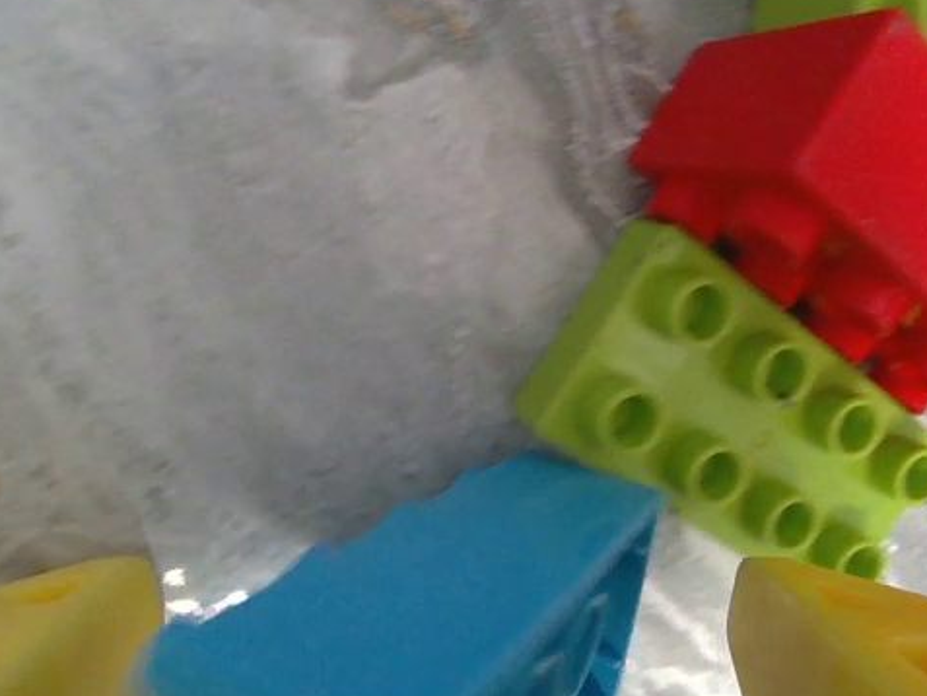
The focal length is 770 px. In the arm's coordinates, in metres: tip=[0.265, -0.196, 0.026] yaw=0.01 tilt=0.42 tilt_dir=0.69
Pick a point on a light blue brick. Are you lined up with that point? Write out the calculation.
Light blue brick: pixel (424, 644)
Going straight down, the gripper lands at: (443, 601)
Offset right in the picture ≈ -0.010 m
Offset up in the picture ≈ 0.012 m (measured in the arm's xy plane; from this camera angle, the point appears below the landing spot)
Picture right, in the arm's axes = (cos(yaw), sin(yaw)) = (cos(0.01), sin(0.01)) = (1.000, 0.010)
Picture up, in the arm's axes = (-sin(yaw), cos(yaw)) = (-0.010, 1.000)
Move = offset right × picture right + offset up × picture up = -0.010 × (1.000, 0.010) + 0.012 × (-0.010, 1.000) = (-0.010, 0.012) m
Goal = tip + move = (0.265, -0.196) + (-0.010, 0.012) = (0.255, -0.184) m
Distance to move = √((-0.010)² + 0.012²) = 0.016 m
Lined up (within 0.02 m)? 0.016 < 0.02, so yes
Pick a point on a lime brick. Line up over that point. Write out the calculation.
Lime brick: pixel (735, 411)
Going straight down, the gripper lands at: (443, 601)
Offset right in the picture ≈ 0.043 m
Offset up in the picture ≈ 0.020 m
Picture right, in the arm's axes = (cos(yaw), sin(yaw)) = (cos(0.01), sin(0.01)) = (1.000, 0.010)
Picture up, in the arm's axes = (-sin(yaw), cos(yaw)) = (-0.010, 1.000)
Move = offset right × picture right + offset up × picture up = 0.043 × (1.000, 0.010) + 0.020 × (-0.010, 1.000) = (0.043, 0.020) m
Goal = tip + move = (0.265, -0.196) + (0.043, 0.020) = (0.308, -0.176) m
Distance to move = √(0.043² + 0.020²) = 0.047 m
Lined up to begin with (within 0.02 m)? 0.047 ≥ 0.02, so no
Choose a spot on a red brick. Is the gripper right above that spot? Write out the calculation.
Red brick: pixel (871, 158)
Going straight down, the gripper lands at: (443, 601)
Offset right in the picture ≈ 0.038 m
Offset up in the picture ≈ 0.054 m
Picture right, in the arm's axes = (cos(yaw), sin(yaw)) = (cos(0.01), sin(0.01)) = (1.000, 0.010)
Picture up, in the arm's axes = (-sin(yaw), cos(yaw)) = (-0.010, 1.000)
Move = offset right × picture right + offset up × picture up = 0.038 × (1.000, 0.010) + 0.054 × (-0.010, 1.000) = (0.037, 0.054) m
Goal = tip + move = (0.265, -0.196) + (0.037, 0.054) = (0.302, -0.142) m
Distance to move = √(0.037² + 0.054²) = 0.065 m
Lined up (within 0.02 m)? 0.065 ≥ 0.02, so no
